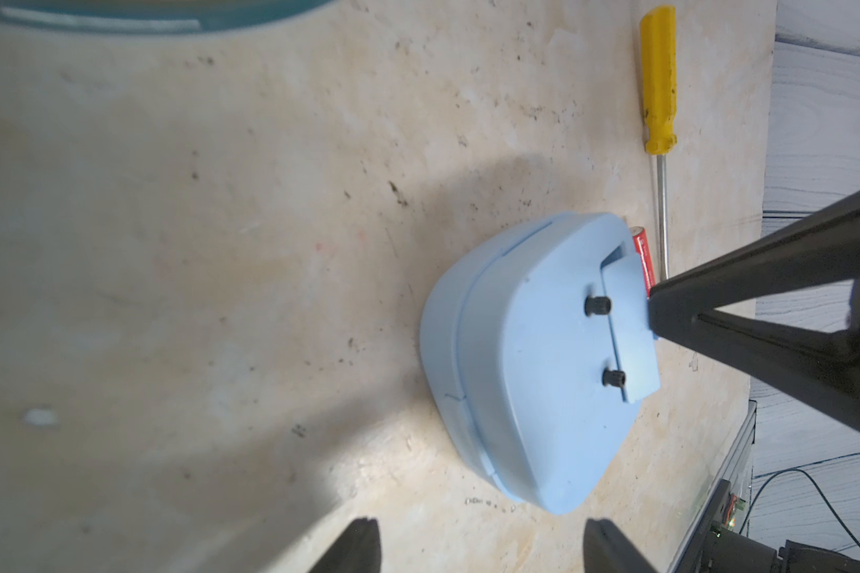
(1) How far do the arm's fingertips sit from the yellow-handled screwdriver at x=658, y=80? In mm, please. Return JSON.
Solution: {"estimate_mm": 233}
